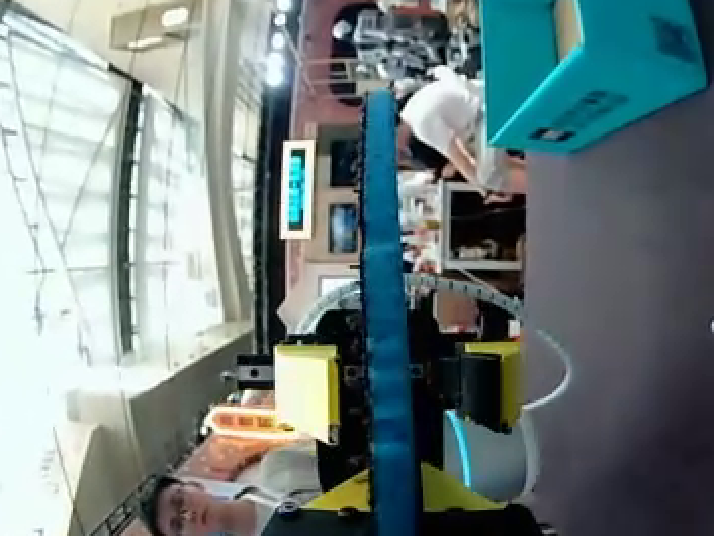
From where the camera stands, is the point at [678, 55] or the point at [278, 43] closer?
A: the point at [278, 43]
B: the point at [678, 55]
B
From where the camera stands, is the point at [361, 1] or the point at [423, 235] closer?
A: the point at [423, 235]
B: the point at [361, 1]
A
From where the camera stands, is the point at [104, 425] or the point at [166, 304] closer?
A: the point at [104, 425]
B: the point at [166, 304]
A
